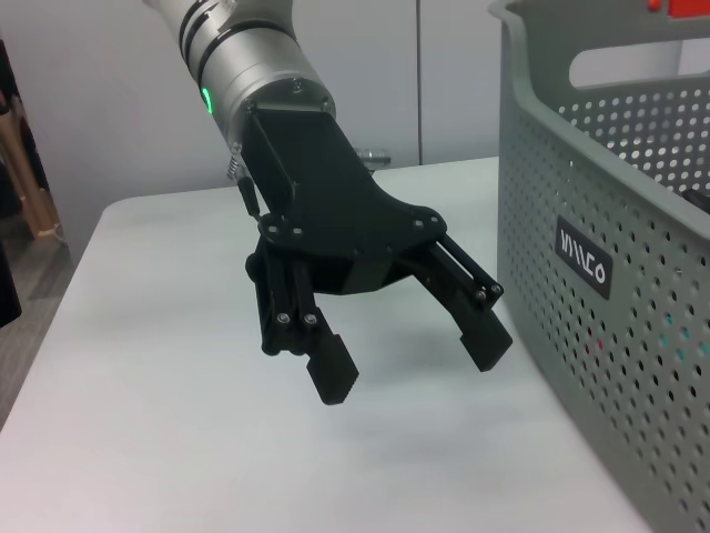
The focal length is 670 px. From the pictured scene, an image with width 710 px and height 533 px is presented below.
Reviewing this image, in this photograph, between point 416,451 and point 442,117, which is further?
point 442,117

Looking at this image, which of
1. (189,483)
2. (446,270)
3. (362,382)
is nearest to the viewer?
(446,270)

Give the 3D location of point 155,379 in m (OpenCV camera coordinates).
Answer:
(-0.129, 0.068, 0.424)

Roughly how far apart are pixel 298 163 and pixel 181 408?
0.18m

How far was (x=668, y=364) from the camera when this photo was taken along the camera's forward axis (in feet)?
0.86

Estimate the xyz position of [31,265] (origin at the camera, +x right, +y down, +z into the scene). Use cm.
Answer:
(-93.2, -1.4, 191.8)

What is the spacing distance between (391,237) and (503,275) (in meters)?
0.18

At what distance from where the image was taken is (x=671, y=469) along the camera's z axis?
0.28 meters

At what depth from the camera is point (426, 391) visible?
39.6cm

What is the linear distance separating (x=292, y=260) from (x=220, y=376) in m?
0.18

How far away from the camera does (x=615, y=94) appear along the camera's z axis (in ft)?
1.54

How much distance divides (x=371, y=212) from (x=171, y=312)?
25.1 centimetres

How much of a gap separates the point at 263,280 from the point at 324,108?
0.10 m

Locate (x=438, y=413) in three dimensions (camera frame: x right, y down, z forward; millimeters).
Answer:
(43, 80, 379)

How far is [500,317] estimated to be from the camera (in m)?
0.46

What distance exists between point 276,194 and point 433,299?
211 mm

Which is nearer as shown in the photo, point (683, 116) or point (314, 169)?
point (314, 169)

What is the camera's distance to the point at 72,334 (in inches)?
18.65

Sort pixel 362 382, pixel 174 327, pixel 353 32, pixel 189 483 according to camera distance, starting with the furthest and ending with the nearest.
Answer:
pixel 353 32 > pixel 174 327 > pixel 362 382 > pixel 189 483

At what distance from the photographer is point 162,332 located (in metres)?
0.47

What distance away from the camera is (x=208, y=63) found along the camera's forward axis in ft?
1.11

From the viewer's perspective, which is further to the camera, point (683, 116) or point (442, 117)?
point (442, 117)

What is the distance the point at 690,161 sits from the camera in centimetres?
50.8
